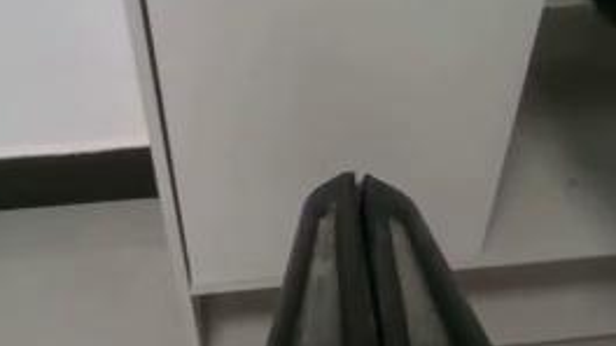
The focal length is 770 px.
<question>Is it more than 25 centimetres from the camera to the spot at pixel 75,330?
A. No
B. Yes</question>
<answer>B</answer>
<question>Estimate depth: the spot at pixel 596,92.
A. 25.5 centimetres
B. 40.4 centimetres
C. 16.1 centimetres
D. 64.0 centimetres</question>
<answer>D</answer>
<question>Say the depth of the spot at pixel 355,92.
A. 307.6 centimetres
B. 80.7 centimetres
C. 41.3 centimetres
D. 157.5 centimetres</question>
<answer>C</answer>
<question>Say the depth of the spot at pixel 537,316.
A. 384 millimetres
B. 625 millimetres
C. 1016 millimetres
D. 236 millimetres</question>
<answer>B</answer>
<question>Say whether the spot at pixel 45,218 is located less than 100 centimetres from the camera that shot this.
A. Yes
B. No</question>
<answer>A</answer>
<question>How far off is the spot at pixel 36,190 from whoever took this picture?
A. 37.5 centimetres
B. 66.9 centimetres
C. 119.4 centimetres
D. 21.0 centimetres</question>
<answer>B</answer>
